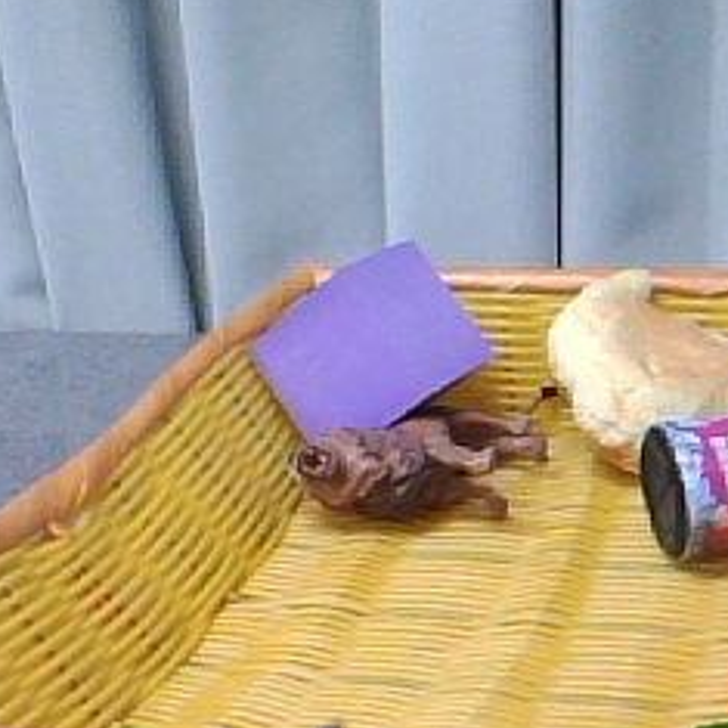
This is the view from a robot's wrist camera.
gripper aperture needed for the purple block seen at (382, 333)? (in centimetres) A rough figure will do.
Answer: 8 centimetres
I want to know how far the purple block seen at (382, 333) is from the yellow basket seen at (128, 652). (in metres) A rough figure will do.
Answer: 0.18 metres
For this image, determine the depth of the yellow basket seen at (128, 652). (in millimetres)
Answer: 473 millimetres
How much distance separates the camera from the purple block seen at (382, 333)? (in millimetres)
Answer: 582 millimetres
